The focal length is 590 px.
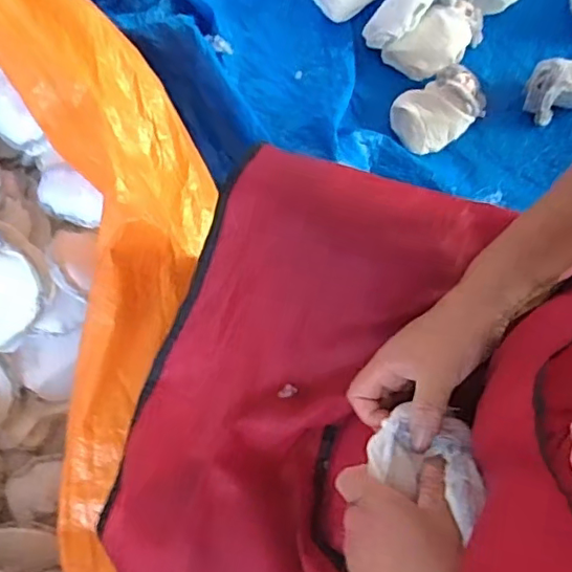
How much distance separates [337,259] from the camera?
0.53 metres

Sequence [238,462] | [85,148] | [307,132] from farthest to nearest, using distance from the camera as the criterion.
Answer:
[307,132] → [85,148] → [238,462]

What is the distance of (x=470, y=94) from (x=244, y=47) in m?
0.42

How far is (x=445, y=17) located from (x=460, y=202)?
2.331 ft

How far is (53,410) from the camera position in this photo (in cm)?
82.8

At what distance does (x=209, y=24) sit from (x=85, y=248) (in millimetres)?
548

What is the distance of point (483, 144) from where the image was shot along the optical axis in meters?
1.09

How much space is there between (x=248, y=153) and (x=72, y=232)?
0.39 metres

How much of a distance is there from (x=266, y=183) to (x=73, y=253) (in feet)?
1.20

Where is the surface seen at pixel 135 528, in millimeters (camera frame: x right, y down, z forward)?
(-138, 224, 528)

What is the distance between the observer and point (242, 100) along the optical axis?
42.30 inches

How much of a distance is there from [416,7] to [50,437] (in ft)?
3.09

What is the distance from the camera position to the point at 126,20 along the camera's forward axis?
3.649 ft

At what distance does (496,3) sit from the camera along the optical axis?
114.6cm

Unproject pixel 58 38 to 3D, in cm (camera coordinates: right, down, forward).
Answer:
(-28.5, -30.7, 76.4)

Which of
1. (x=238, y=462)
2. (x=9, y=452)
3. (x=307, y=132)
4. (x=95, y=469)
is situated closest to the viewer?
(x=238, y=462)

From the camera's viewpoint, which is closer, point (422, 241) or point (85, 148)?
point (422, 241)

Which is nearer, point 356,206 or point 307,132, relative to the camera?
point 356,206

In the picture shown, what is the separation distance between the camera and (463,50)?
1.12 metres

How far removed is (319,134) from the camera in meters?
1.03

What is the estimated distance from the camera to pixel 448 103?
105.5cm

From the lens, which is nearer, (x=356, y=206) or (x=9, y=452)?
(x=356, y=206)

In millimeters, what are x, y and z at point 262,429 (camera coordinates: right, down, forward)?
(-22, 131, 531)
